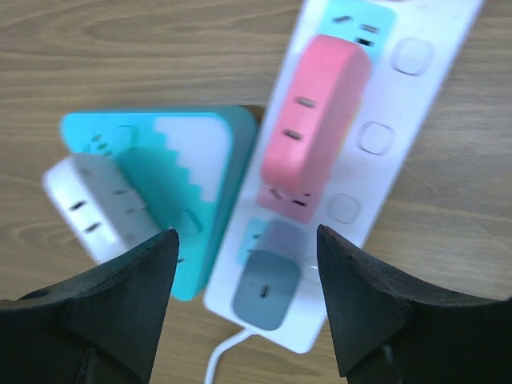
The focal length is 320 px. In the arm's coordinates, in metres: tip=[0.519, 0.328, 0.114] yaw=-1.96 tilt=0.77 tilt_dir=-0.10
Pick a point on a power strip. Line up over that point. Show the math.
Power strip: at (430, 28)
Spot straight below the gripper: (268, 216)
Gap right in the image ≈ 0.083 m
Gap up in the image ≈ 0.099 m
Image right, in the arm's axes = (cos(yaw), sin(yaw)) = (cos(-1.96), sin(-1.96)) = (-0.379, -0.925)
Image up, in the arm's axes = (-sin(yaw), cos(yaw)) = (0.925, -0.379)
Move = gap right * image right + gap up * image up = 0.083 * (-0.379, -0.925) + 0.099 * (0.925, -0.379) = (0.060, -0.114) m
Target = tip + move = (0.519, 0.328) + (0.060, -0.114) = (0.579, 0.214) m
Distance to move = sqrt(0.060^2 + (-0.114)^2) = 0.129 m
Lined up to begin with (within 0.02 m)? 0.129 >= 0.02, so no
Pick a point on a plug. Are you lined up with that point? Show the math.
Plug: at (106, 214)
Spot straight below the gripper: (268, 216)
Gap right in the image ≈ -0.068 m
Gap up in the image ≈ 0.010 m
Image right, in the arm's axes = (cos(yaw), sin(yaw)) = (cos(-1.96), sin(-1.96)) = (-0.379, -0.925)
Image up, in the arm's axes = (-sin(yaw), cos(yaw)) = (0.925, -0.379)
Move = gap right * image right + gap up * image up = -0.068 * (-0.379, -0.925) + 0.010 * (0.925, -0.379) = (0.035, 0.059) m
Target = tip + move = (0.519, 0.328) + (0.035, 0.059) = (0.554, 0.387) m
Distance to move = sqrt(0.035^2 + 0.059^2) = 0.069 m
Lined up (within 0.02 m)? 0.069 >= 0.02, so no
